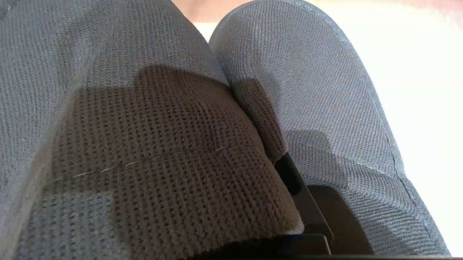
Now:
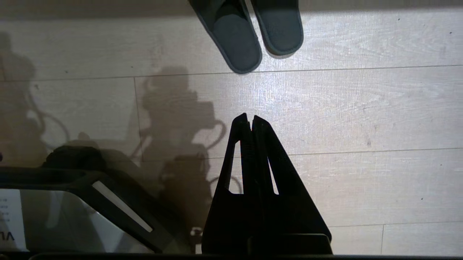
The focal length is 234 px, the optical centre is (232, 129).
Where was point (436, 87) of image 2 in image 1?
out of view
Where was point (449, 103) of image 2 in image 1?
out of view
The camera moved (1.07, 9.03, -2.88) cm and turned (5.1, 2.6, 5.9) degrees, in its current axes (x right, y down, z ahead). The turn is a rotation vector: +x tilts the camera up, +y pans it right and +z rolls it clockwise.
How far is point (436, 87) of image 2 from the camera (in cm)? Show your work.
In image 1: out of view, so can't triangulate
Estimated depth ≈ 52.9 cm
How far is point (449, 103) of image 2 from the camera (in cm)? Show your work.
In image 1: out of view, so can't triangulate
Estimated depth ≈ 53.7 cm
